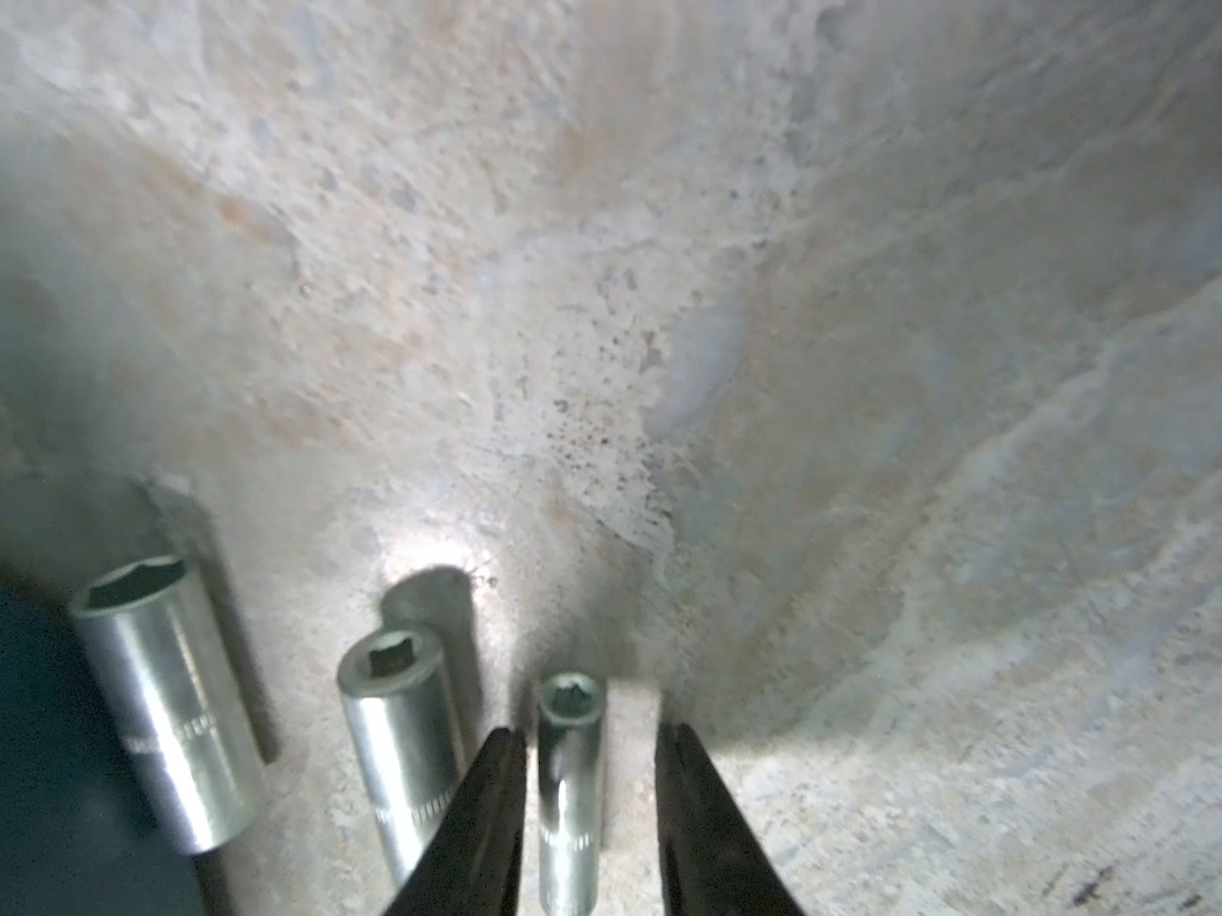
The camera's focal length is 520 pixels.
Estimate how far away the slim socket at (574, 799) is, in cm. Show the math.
Actual size ≈ 1.1 cm
Endpoints: (540, 799), (604, 799)
Size in pixels = 604 - 540 = 64 px
Depth = focal length × actual size / size in pixels = 520 × 1.1 / 64 = 8.9 cm
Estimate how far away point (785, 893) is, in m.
0.059
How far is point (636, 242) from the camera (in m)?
0.070
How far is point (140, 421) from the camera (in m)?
0.080
